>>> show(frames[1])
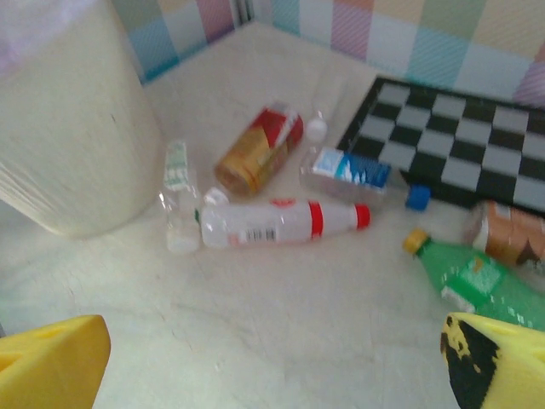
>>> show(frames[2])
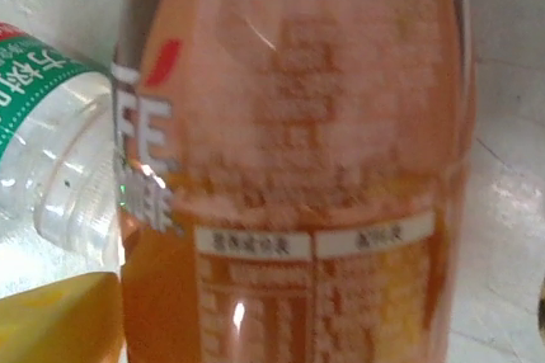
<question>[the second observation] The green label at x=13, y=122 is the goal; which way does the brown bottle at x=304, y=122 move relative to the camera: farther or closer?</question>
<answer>Farther</answer>
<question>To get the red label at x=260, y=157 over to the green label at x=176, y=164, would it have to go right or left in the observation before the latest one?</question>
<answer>Left</answer>
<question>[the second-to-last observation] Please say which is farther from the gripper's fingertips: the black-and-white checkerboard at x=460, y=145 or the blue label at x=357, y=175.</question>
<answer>The black-and-white checkerboard</answer>
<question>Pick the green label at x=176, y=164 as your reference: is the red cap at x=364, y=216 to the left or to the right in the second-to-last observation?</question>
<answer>Right</answer>
